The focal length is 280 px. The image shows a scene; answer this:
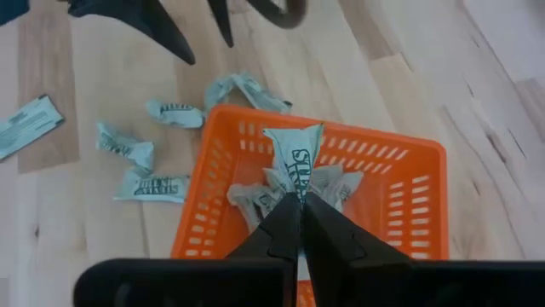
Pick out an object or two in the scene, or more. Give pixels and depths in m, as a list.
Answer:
- bin (409,196): 0.193 m

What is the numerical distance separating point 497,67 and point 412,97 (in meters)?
0.10

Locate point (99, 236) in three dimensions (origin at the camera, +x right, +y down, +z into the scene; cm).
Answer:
(-13.0, 6.0, 20.4)

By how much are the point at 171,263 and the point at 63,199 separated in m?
0.23

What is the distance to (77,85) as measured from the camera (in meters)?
0.24

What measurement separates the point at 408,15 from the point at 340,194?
21.1 cm

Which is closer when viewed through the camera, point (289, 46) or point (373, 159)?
point (373, 159)

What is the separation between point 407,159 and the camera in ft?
0.63

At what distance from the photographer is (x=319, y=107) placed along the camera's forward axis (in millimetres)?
246

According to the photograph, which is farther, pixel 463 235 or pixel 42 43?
pixel 42 43

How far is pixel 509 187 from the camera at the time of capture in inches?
9.05

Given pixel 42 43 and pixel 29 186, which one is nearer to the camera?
pixel 29 186

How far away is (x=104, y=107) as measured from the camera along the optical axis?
0.24 m

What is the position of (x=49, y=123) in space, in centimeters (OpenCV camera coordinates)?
(-18.6, -2.7, 22.8)

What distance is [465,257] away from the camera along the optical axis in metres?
0.21

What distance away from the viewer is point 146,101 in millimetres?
240

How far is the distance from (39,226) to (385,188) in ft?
0.87

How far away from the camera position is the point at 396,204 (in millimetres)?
205
